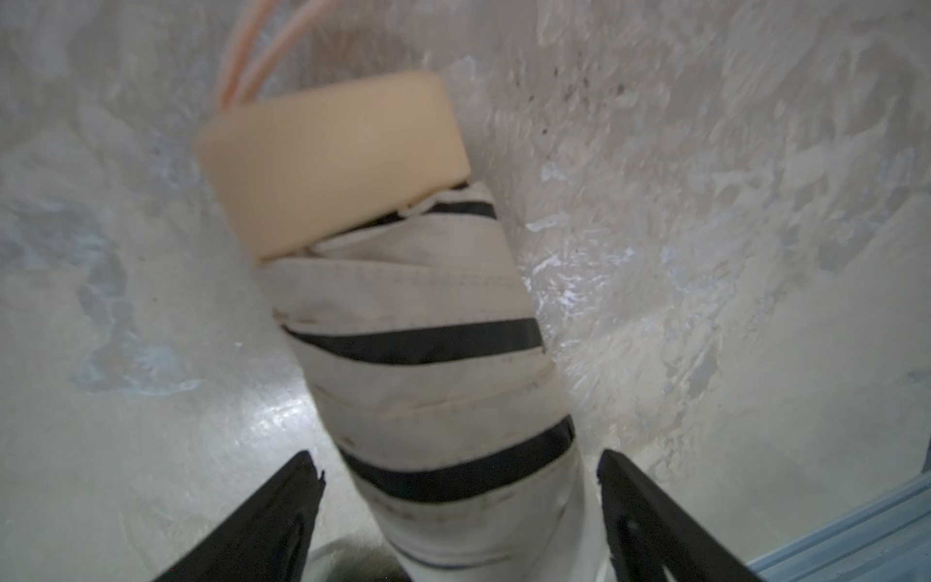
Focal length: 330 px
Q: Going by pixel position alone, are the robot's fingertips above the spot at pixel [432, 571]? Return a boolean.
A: true
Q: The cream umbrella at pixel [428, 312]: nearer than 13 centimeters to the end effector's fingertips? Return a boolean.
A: true
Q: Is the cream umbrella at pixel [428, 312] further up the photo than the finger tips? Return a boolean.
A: true
